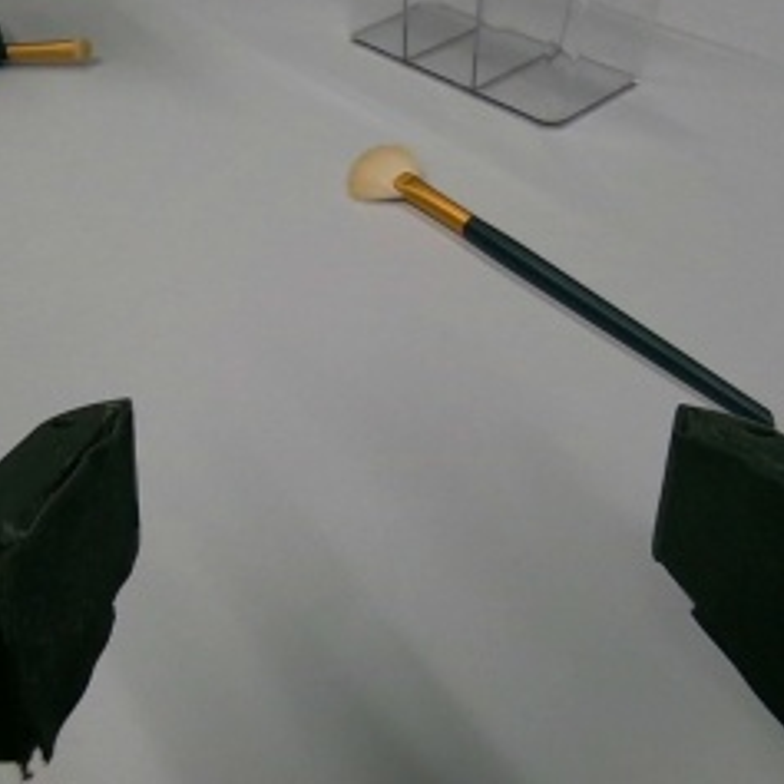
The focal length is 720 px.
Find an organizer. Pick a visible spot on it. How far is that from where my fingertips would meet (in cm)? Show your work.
Where the fingertips would meet: at (383, 429), depth: about 11.2 cm
Organizer: at (540, 47), depth: about 26.5 cm
Forward = object depth - fingertip depth = 26.5 - 11.2 = 15.3 cm
Right of the fingertips: about 7.0 cm
Down from the fingertips: about -13.2 cm
Total distance = sqrt(forward^2 + right^2 + down^2) = sqrt(15.3^2 + 7.0^2 + (-13.2)^2) = 21.4 cm
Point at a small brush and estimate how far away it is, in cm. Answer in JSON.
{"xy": [382, 180], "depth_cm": 25.5}
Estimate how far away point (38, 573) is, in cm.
6.9
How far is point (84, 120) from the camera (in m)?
0.319
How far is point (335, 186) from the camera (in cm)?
26.7
